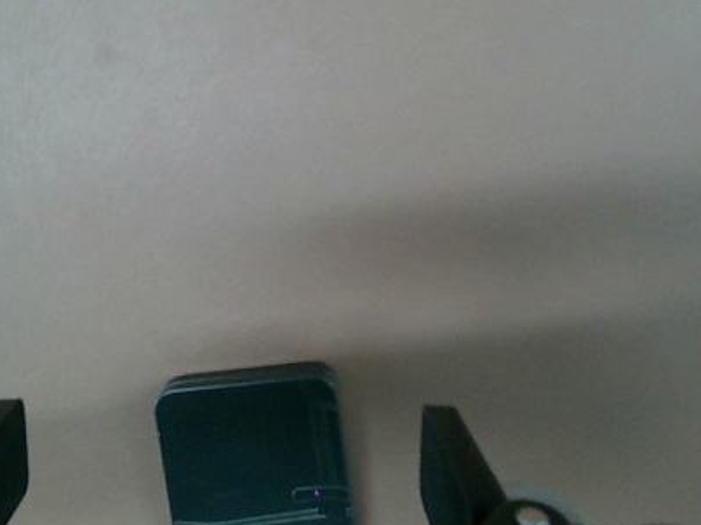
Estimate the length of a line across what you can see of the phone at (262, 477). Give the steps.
Physical size ≈ 7.2 cm
Edges: (165, 489), (348, 467)
Size in pixels = √((348 − 165)² + (489 − 467)²) = 184 px
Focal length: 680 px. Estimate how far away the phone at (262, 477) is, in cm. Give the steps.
Distance = focal length × physical size ÷ size in pixels = 680 × 7.2 ÷ 184 = 26.6 cm
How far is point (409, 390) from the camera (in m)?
0.27
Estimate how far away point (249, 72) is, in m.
0.27
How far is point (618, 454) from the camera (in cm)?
26.0
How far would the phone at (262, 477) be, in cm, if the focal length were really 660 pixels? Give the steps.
Distance = focal length × physical size ÷ size in pixels = 660 × 7.2 ÷ 184 = 25.8 cm
